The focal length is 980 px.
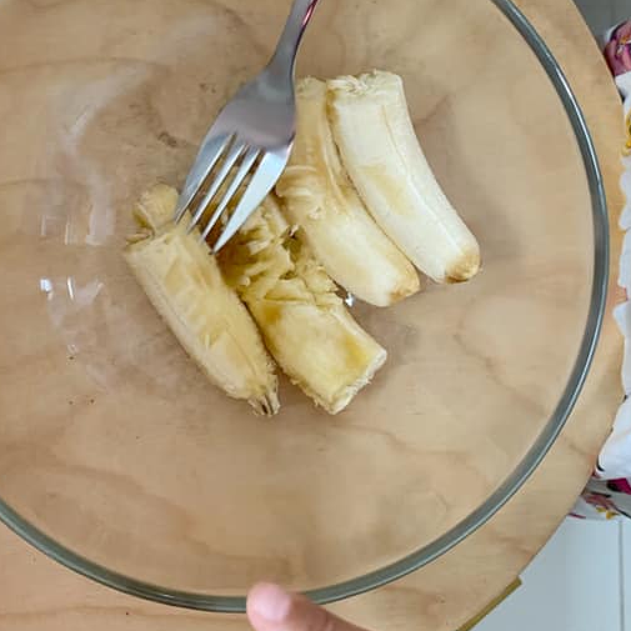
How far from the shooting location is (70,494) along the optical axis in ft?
1.48

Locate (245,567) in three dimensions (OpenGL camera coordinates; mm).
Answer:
(-33, -117, -464)

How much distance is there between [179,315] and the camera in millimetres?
458

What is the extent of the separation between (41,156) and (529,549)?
32 cm

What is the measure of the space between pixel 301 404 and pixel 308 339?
4 cm

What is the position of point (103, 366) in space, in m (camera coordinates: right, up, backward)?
(-0.10, -0.02, -0.48)

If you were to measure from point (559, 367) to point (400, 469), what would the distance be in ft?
0.30

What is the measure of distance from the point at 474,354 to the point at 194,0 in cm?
22

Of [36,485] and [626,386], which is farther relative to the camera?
[626,386]

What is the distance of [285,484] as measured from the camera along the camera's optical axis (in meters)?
0.47

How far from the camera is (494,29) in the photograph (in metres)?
0.47

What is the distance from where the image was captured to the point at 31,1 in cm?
45

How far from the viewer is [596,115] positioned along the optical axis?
21.1 inches

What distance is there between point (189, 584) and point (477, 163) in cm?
25

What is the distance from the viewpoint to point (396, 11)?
0.49 metres

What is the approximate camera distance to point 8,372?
46 centimetres

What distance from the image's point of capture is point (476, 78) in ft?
1.59

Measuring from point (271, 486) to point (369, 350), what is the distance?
0.26 ft

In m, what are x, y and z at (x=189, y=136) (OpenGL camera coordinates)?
(-0.06, 0.09, -0.50)
